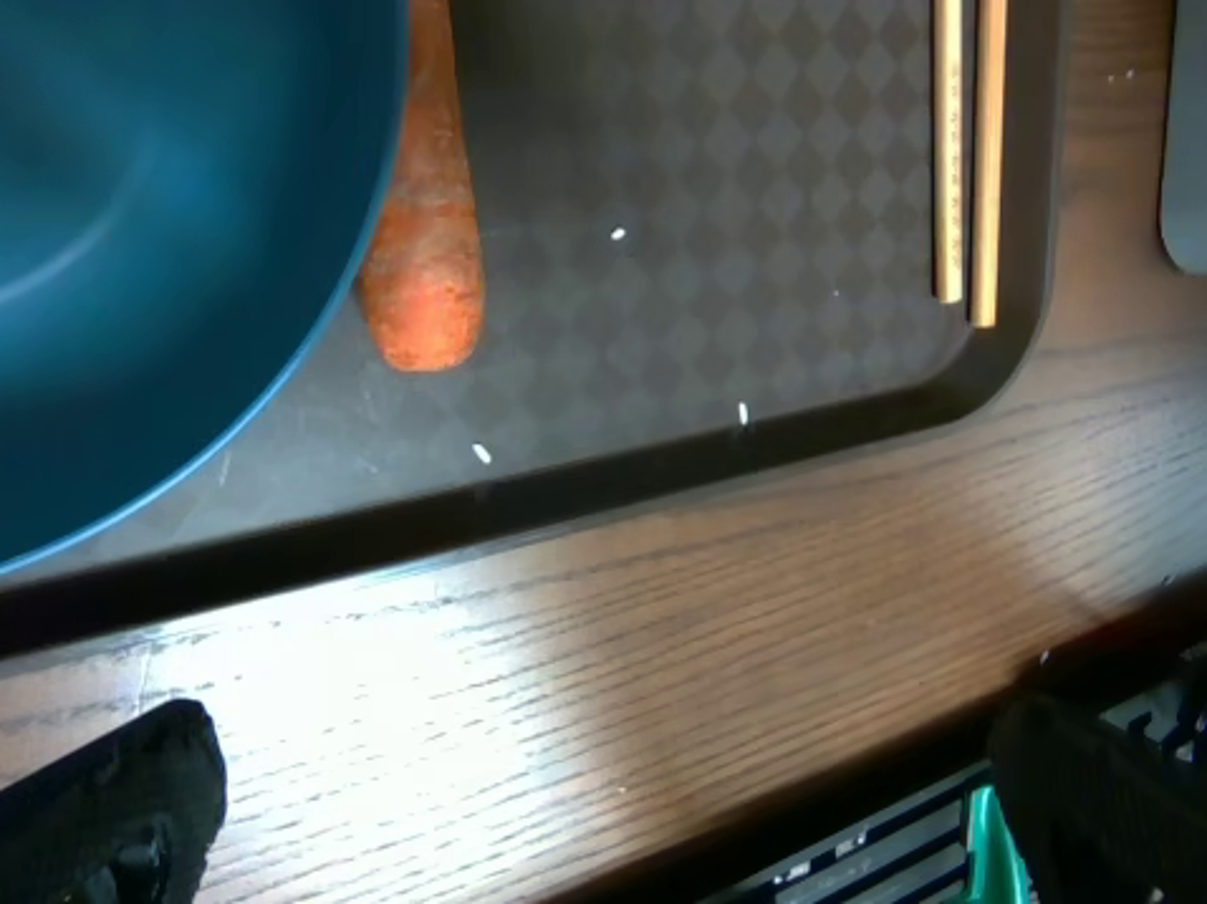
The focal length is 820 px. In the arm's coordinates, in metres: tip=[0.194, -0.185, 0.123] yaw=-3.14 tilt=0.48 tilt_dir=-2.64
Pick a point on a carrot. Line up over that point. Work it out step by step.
Carrot: at (425, 261)
Spot straight below the gripper: (385, 475)
Gap right in the picture: about 0.005 m
Gap up in the picture: about 0.054 m
Picture right, in the arm's axes = (cos(yaw), sin(yaw)) = (cos(-3.14), sin(-3.14)) = (-1.000, -0.002)
Picture up, in the arm's axes = (-sin(yaw), cos(yaw)) = (0.002, -1.000)
Move = gap right * picture right + gap up * picture up = 0.005 * (-1.000, -0.002) + 0.054 * (0.002, -1.000) = (-0.005, -0.054) m
Goal = tip + move = (0.194, -0.185) + (-0.005, -0.054) = (0.189, -0.239) m
Length of the move = sqrt((-0.005)^2 + (-0.054)^2) = 0.054 m
Lined up already (within 0.02 m)? 0.054 >= 0.02, so no
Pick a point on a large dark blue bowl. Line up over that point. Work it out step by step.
Large dark blue bowl: at (87, 162)
Spot straight below the gripper: (385, 475)
Gap right in the picture: about -0.059 m
Gap up in the picture: about 0.073 m
Picture right, in the arm's axes = (cos(yaw), sin(yaw)) = (cos(-3.14), sin(-3.14)) = (-1.000, -0.002)
Picture up, in the arm's axes = (-sin(yaw), cos(yaw)) = (0.002, -1.000)
Move = gap right * picture right + gap up * picture up = -0.059 * (-1.000, -0.002) + 0.073 * (0.002, -1.000) = (0.059, -0.073) m
Goal = tip + move = (0.194, -0.185) + (0.059, -0.073) = (0.253, -0.258) m
Length of the move = sqrt(0.059^2 + (-0.073)^2) = 0.094 m
Lined up already (within 0.02 m)? 0.094 >= 0.02, so no
